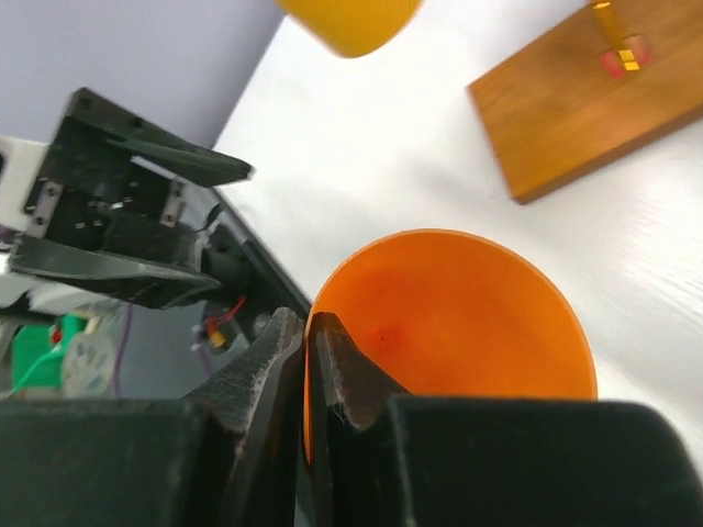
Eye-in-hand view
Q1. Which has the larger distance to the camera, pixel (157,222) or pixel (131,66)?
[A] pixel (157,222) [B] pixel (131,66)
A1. B

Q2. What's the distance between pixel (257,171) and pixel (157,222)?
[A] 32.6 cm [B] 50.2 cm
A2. A

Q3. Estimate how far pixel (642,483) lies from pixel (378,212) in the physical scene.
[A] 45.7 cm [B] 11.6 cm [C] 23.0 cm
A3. A

